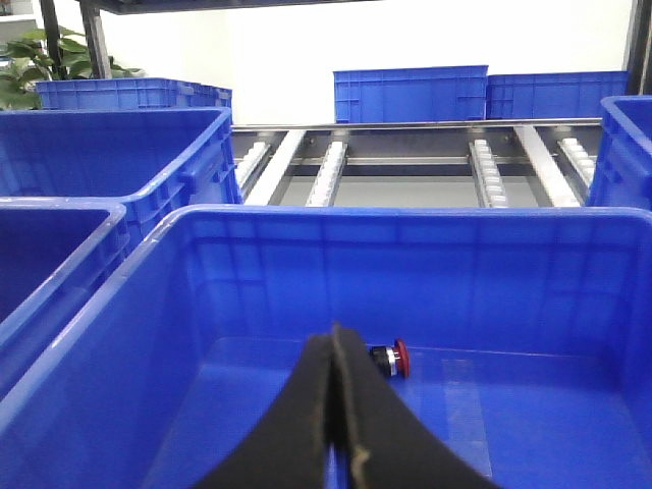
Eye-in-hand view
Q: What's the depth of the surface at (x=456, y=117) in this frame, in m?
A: 1.468
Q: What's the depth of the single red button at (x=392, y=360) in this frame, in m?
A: 0.476
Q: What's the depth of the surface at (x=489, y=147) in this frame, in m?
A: 1.094
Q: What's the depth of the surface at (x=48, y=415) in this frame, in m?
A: 0.302
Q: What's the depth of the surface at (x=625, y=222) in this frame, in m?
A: 0.423
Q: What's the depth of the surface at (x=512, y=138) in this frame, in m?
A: 1.072
